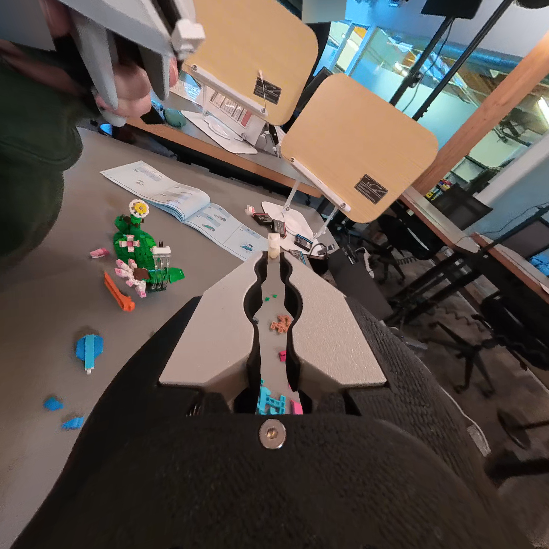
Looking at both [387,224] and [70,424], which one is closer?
[70,424]

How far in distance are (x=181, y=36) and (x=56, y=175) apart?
0.23m

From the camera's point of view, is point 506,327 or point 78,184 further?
point 506,327

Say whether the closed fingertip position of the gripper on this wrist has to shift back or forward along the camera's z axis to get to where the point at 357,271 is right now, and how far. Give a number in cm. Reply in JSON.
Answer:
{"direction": "forward", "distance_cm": 49.7}

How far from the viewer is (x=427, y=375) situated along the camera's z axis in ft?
0.22

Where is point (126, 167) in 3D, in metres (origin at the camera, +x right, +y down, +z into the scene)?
(-0.343, -0.249, 0.533)

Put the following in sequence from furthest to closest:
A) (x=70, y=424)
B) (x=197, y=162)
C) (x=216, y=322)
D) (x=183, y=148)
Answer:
(x=197, y=162) → (x=183, y=148) → (x=70, y=424) → (x=216, y=322)

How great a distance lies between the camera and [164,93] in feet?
0.42

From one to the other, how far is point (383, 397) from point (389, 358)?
1.4cm

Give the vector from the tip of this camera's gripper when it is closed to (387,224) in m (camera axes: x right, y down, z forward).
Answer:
(1.139, -0.487, 2.172)

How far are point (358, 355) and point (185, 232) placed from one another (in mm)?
481

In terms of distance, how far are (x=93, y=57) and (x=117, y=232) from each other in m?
0.35

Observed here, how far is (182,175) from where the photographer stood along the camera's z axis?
24.77 inches

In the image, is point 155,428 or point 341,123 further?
point 341,123

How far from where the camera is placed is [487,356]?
2.40 meters

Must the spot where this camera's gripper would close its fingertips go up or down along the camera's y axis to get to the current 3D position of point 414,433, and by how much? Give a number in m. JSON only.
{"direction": "down", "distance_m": 0.050}

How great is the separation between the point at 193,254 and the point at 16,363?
277mm

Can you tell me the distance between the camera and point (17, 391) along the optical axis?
229mm

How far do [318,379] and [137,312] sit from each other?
0.34m

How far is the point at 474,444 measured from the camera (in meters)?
1.44

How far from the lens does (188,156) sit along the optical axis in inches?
27.35

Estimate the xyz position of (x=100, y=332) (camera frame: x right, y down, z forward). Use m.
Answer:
(-0.223, 0.075, 0.295)

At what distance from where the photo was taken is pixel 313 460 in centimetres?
4.6

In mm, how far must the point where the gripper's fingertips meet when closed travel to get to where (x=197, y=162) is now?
701

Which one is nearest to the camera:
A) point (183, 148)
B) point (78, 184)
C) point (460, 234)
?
point (78, 184)

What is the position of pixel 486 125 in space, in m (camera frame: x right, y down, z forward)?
(1.976, -1.389, 2.149)

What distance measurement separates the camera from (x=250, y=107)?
62.1 cm
